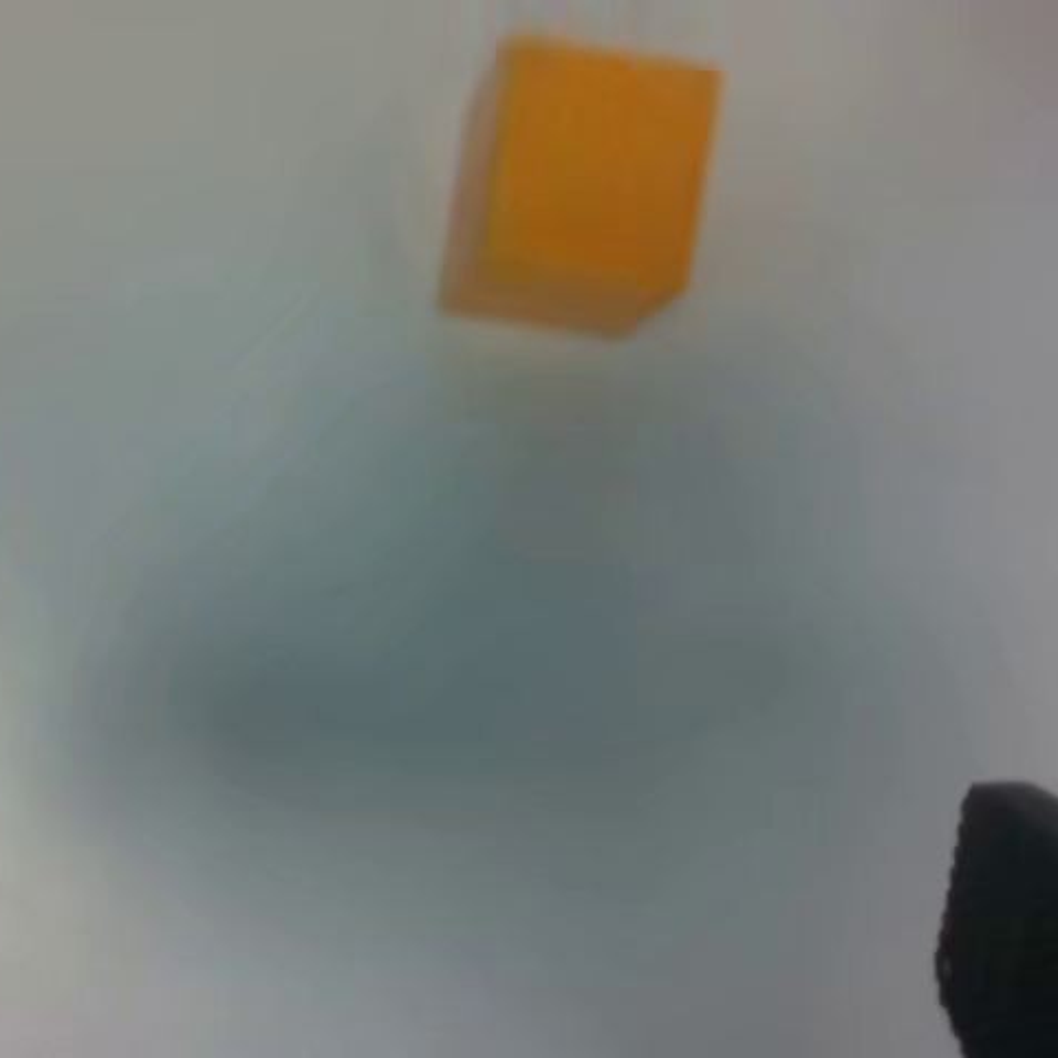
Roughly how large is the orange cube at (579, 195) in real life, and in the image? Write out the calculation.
Physical size ≈ 5.4 cm
Edge pixels: (556, 328), (605, 48)
Size in pixels = √((605 - 556)² + (328 - 48)²) = 284 px
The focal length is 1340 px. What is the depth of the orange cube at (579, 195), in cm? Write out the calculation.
Depth = focal length × physical size / size in pixels = 1340 × 5.4 / 284 = 25.5 cm
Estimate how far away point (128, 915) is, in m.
0.262
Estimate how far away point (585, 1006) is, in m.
0.270
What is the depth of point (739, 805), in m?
0.275
